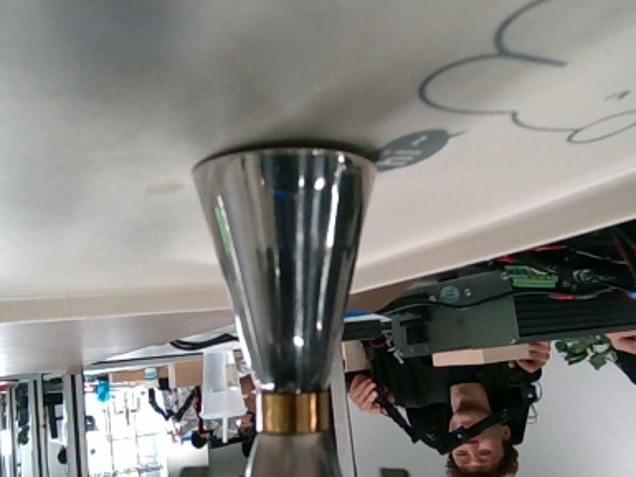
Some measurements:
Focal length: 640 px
What's the camera's distance to the surface at (445,292)? Use centimeters.
Answer:
Maybe 48.6 cm.
The surface at (109,129) and the surface at (412,144): distance? Use centimeters.
Answer:
Just about 6.2 cm.
Please compare the surface at (111,22) and the surface at (237,250) and say which is nearer to the camera.
Answer:
The surface at (111,22) is closest.
